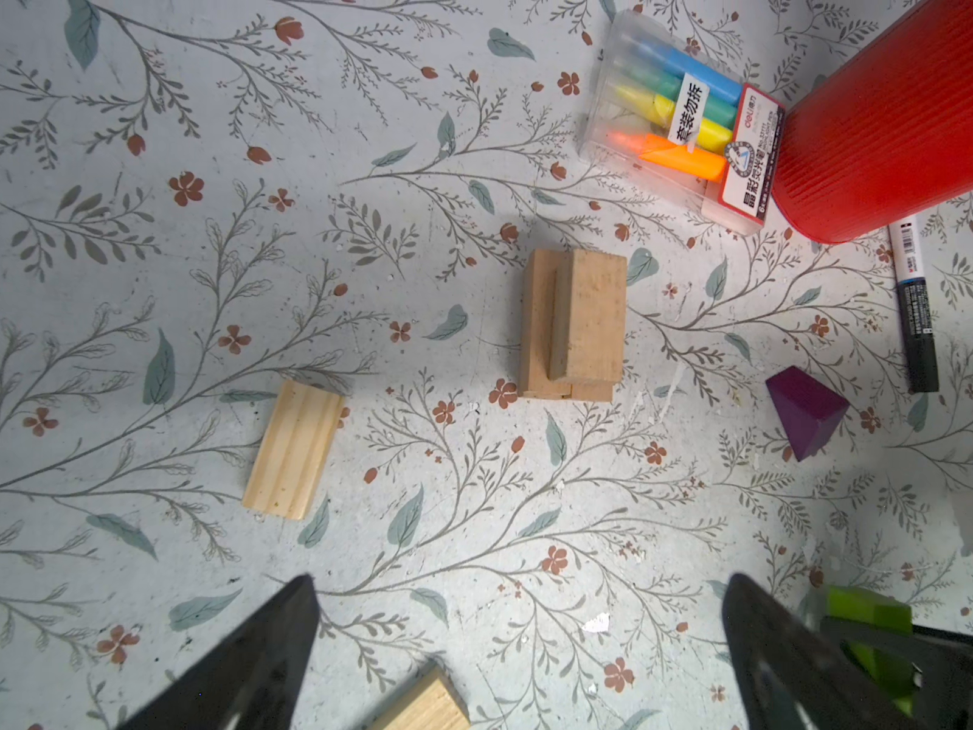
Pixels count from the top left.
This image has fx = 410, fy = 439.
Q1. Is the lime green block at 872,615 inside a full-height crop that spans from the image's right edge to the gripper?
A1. yes

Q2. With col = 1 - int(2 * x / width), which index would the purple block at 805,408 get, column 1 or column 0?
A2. column 0

